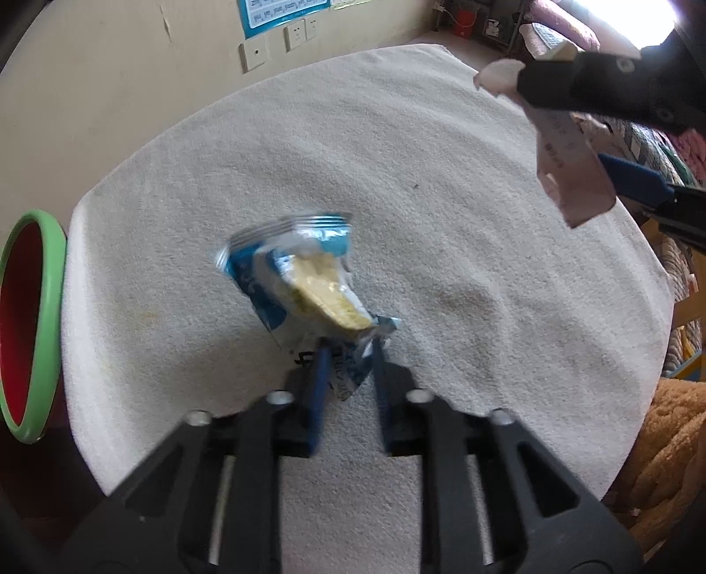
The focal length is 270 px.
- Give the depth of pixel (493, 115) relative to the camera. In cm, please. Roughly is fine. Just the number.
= 21
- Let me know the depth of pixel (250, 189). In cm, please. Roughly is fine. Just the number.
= 17
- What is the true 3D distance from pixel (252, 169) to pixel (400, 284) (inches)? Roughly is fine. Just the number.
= 5
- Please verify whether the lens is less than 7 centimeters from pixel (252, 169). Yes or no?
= No
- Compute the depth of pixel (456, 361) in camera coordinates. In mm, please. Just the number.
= 133
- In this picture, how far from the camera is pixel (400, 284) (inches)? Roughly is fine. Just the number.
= 6
